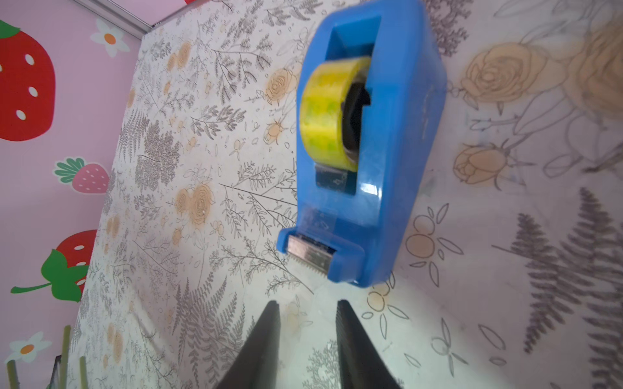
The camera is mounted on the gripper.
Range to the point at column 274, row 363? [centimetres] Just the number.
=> 8.6
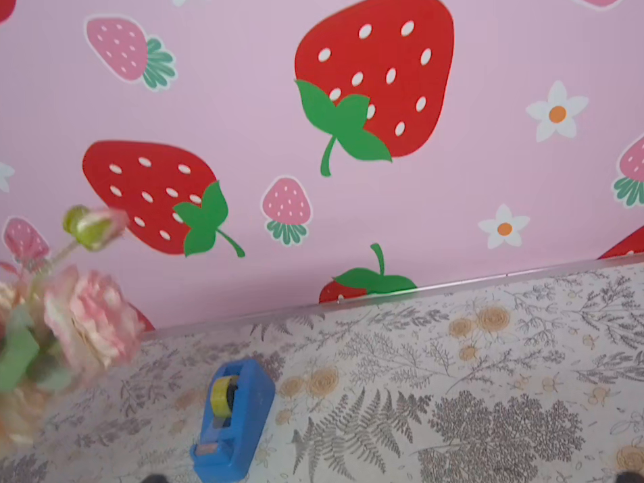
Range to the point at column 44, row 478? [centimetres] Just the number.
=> 60.3
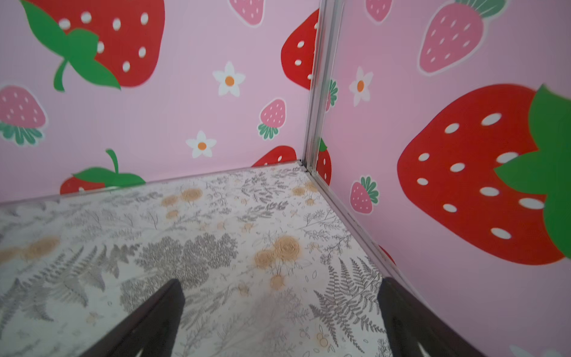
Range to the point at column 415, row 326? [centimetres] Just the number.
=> 7.3
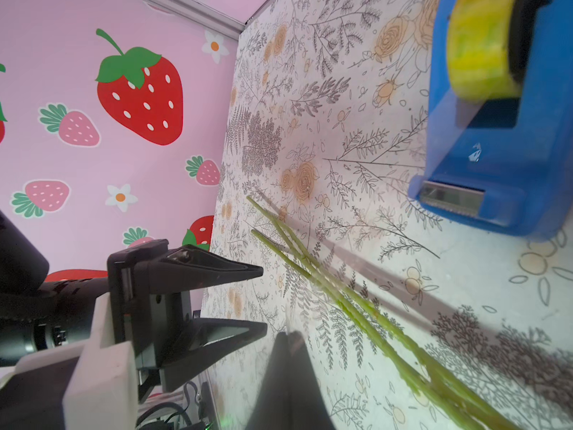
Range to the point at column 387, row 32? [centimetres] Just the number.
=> 18.5
